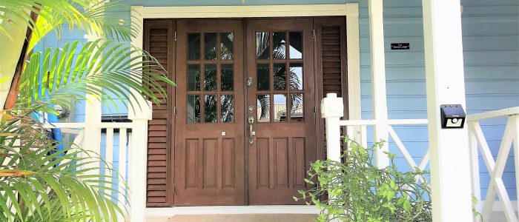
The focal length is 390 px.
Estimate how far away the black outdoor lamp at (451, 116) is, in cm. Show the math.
Endpoints: (440, 116), (465, 116)
Actual size ≈ 8.2 cm
Apparent size = 465 - 440 = 25 px
Depth = focal length × actual size / apparent size = 390 × 8.2 / 25 = 127.9 cm
